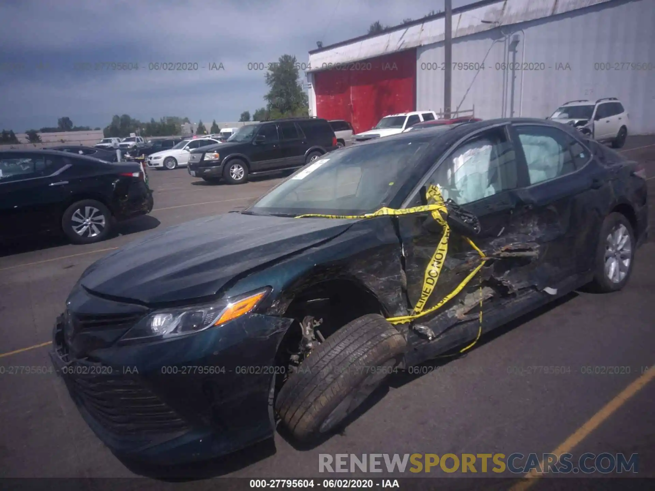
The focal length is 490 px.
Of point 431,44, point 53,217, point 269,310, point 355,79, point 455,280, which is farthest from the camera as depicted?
point 355,79

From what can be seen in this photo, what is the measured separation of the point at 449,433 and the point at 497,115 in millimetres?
27445

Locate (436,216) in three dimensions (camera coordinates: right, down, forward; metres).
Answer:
(0.69, -0.19, 3.14)

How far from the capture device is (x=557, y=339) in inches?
154

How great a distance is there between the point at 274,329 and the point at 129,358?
0.69 m

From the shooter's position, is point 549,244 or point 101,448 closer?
point 101,448

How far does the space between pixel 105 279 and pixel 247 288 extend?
3.15ft

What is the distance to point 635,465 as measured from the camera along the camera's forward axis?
2.51 m

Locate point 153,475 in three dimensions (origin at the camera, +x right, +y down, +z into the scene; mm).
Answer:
(-932, 1229, 2643)

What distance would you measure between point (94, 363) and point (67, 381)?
0.39 m

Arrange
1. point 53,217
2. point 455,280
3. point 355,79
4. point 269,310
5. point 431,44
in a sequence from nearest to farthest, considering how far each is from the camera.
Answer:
point 269,310 < point 455,280 < point 53,217 < point 431,44 < point 355,79

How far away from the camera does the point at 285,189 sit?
14.0ft

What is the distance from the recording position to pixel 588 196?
422 centimetres

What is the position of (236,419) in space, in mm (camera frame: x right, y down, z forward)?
(-440, 842, 2396)

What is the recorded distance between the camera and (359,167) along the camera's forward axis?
3.88 m

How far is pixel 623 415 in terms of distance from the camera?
116 inches

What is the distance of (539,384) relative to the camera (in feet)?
10.8

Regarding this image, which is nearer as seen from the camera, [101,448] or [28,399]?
[101,448]

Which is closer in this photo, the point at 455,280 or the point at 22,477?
the point at 22,477

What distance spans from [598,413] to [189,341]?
95.2 inches

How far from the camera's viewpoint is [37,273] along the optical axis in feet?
22.2

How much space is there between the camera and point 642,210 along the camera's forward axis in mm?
4922

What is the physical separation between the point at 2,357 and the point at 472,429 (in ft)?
12.5
